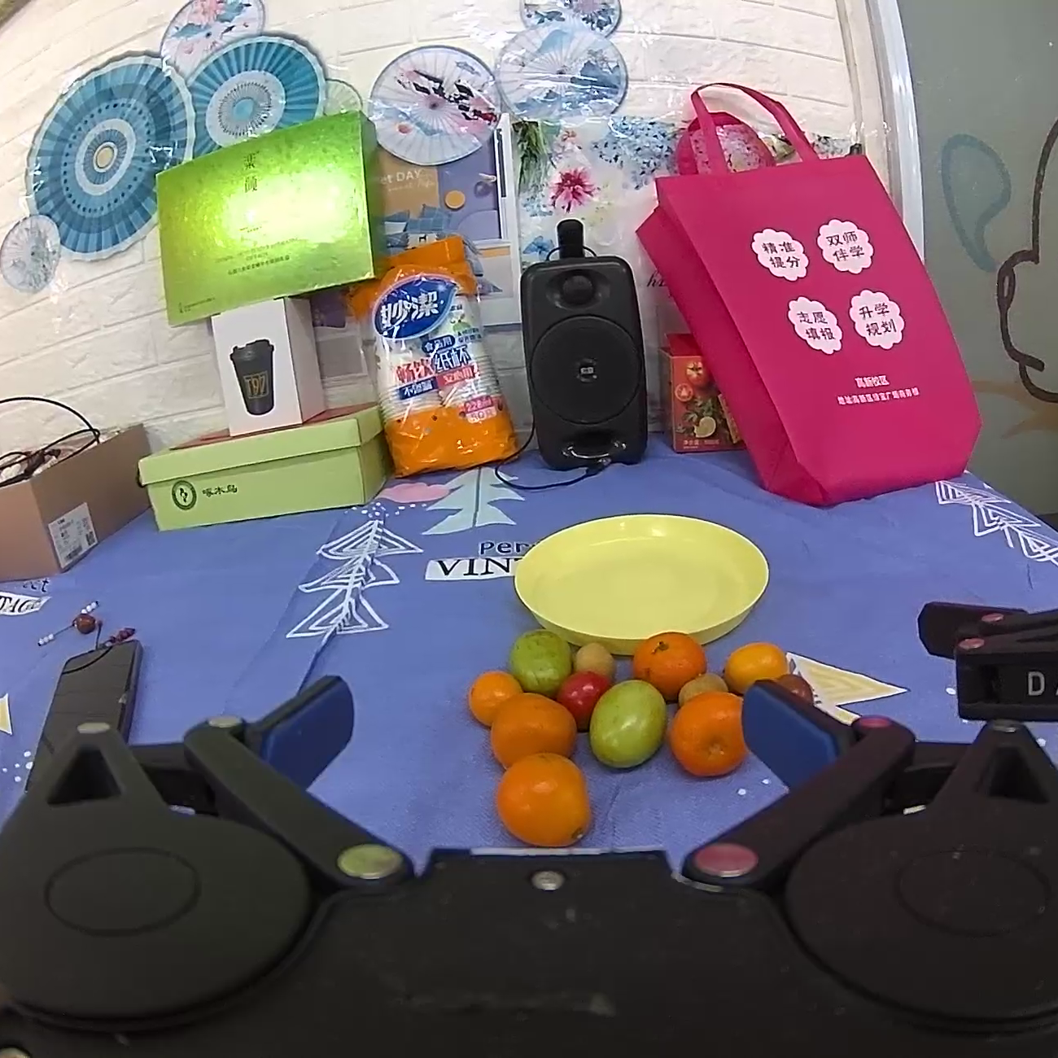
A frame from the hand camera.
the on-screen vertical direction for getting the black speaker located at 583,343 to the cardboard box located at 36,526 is down
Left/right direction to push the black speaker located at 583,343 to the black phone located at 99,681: left.
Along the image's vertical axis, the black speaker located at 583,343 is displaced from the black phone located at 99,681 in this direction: up.
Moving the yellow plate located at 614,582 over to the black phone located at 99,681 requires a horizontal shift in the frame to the left.
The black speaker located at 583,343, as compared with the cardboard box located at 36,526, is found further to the right in the image.
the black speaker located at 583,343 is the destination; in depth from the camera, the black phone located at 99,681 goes farther
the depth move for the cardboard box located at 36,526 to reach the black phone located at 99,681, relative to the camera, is closer
